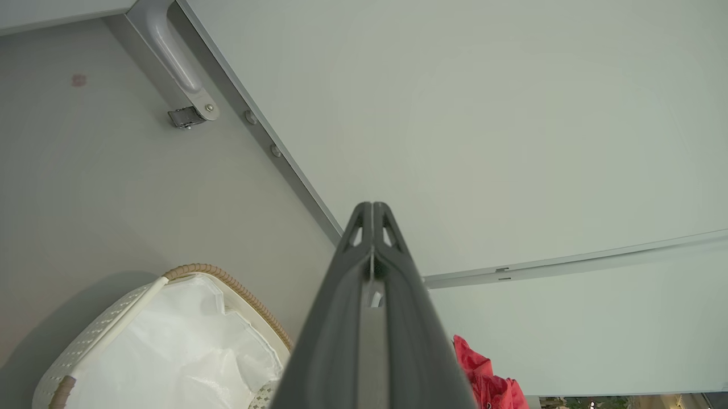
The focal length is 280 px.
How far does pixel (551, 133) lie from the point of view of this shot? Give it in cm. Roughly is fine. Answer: About 55cm.
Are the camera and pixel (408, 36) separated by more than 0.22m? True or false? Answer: True.
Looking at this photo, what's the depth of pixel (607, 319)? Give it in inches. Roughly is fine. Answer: About 35in.
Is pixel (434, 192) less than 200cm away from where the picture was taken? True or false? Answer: True.
